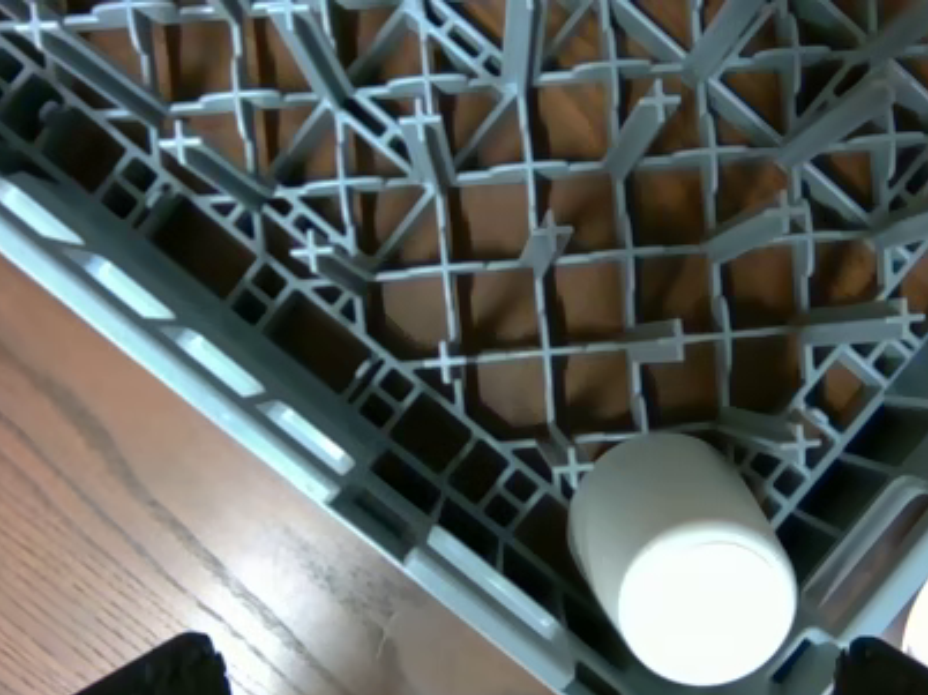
- Would the small white cup seen at column 682, row 557 go between two walls 30 mm apart? (Y/N)
- N
- depth of the small white cup seen at column 682, row 557
- 231 mm
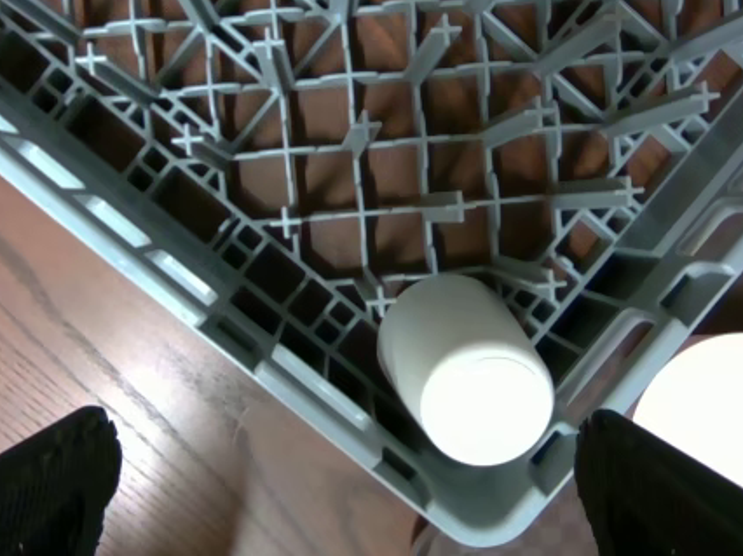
- depth of the small white cup seen at column 459, row 356
- 233 mm
